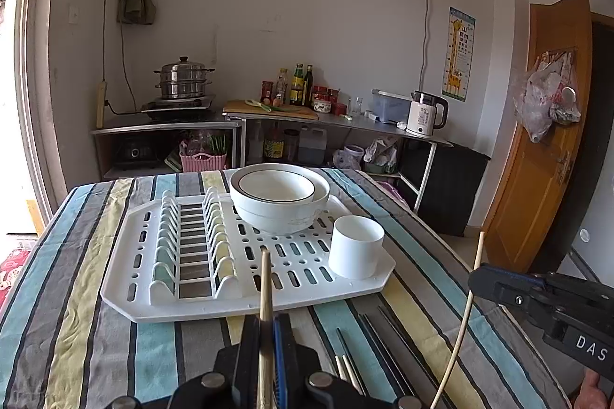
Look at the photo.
- width of the white cup (mm): 64
- the white drying rack or the counter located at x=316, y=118 farther away: counter
